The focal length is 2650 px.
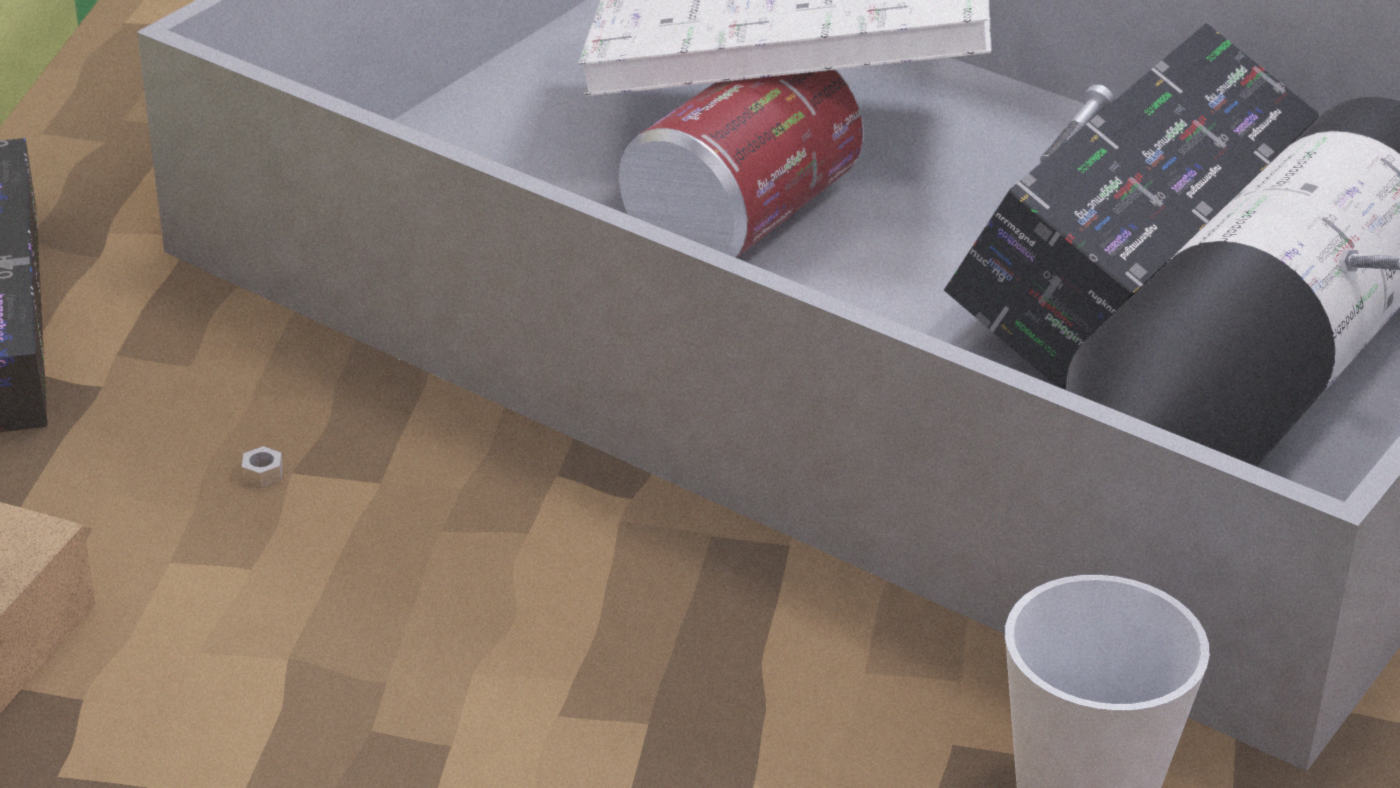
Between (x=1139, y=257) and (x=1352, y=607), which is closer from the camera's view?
(x=1352, y=607)

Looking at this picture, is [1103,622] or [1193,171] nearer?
[1103,622]

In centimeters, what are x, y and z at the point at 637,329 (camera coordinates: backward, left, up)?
(-110.9, 2.6, 2.7)

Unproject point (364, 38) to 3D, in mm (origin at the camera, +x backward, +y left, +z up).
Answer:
(-1336, 169, 179)

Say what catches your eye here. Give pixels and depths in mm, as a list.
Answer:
- nut (262,467): 1133 mm
- can (742,157): 1233 mm

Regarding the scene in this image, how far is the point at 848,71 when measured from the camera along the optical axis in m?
1.43

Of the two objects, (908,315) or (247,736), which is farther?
(908,315)

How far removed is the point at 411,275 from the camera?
117.9 centimetres

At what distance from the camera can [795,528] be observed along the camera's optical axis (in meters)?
1.11

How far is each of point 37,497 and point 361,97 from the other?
1.037 ft

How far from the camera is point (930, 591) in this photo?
108.1cm

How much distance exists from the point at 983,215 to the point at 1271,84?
0.500ft

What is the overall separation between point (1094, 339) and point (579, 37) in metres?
0.45

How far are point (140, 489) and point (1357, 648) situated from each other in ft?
1.67

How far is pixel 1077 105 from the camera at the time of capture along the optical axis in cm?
140.4

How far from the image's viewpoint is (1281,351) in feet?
3.61

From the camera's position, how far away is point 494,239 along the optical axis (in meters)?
1.14

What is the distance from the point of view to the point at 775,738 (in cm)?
101.7
